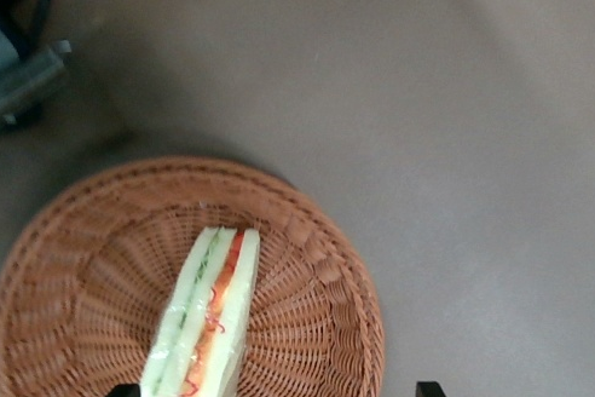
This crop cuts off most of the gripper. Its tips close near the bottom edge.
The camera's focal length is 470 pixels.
the small triangular white-bread sandwich at (204,328) forward distance from tips along the gripper's axis:
14.0 cm
the small triangular white-bread sandwich at (204,328) lateral side vs the fingertips:
Left
